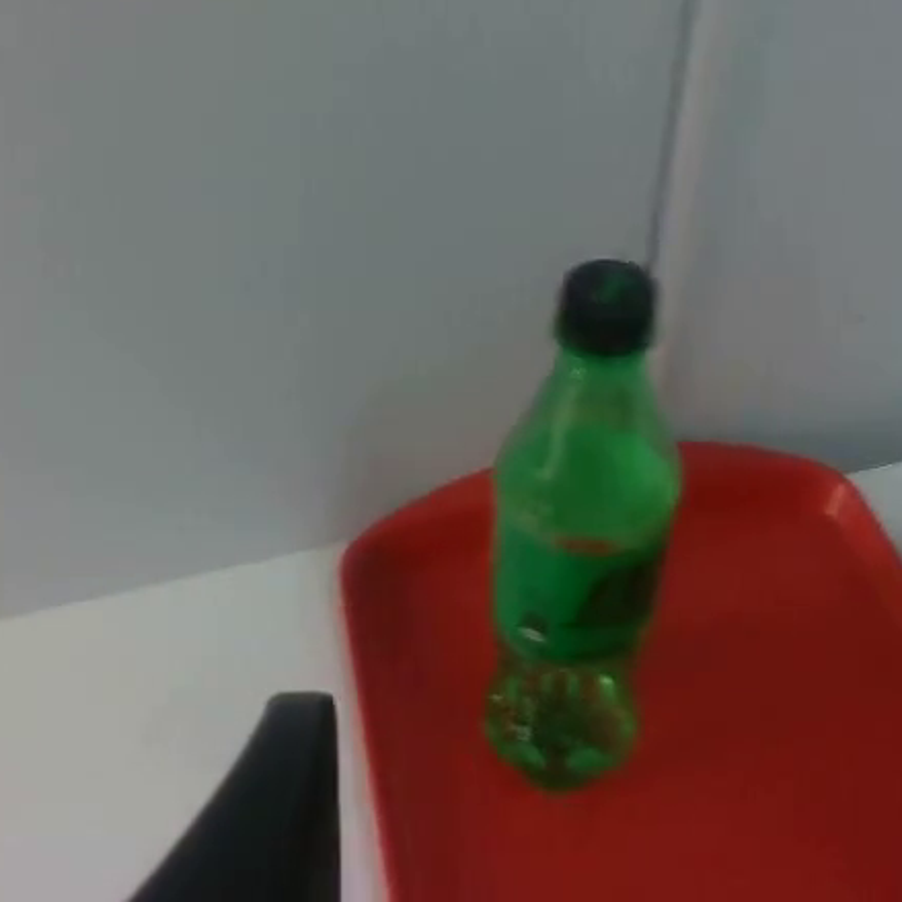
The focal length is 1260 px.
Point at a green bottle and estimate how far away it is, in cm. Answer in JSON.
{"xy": [586, 471], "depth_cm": 39.2}
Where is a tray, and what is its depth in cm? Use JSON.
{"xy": [824, 757], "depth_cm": 52.4}
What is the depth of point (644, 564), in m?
0.414
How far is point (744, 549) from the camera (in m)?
0.606
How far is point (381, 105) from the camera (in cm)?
46.2
